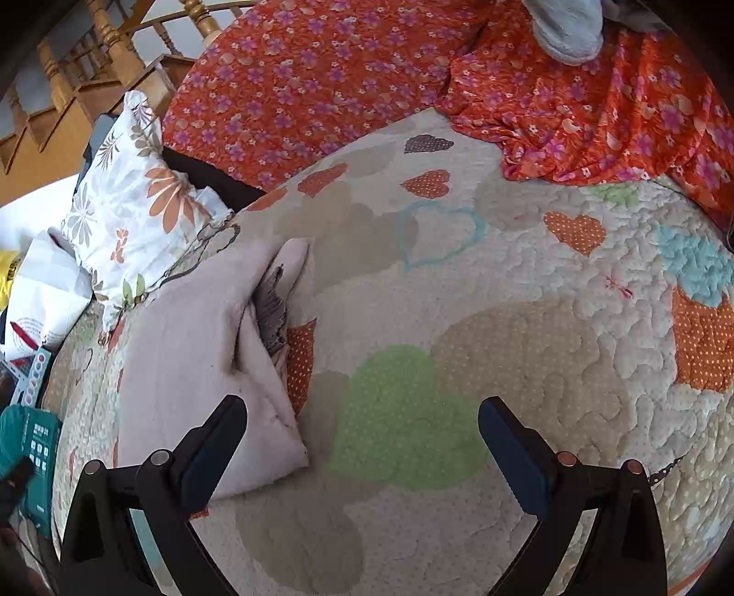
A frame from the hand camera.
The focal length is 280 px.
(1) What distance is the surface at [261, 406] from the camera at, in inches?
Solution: The surface at [261, 406] sits about 5.9 in away.
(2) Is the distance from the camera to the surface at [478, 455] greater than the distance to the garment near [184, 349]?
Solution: no
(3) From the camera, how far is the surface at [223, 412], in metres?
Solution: It's 0.088 m away.
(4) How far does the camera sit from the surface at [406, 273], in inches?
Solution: Looks like 8.4 in.
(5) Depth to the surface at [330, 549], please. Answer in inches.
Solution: 4.3 in.
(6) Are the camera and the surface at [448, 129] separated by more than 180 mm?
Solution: yes
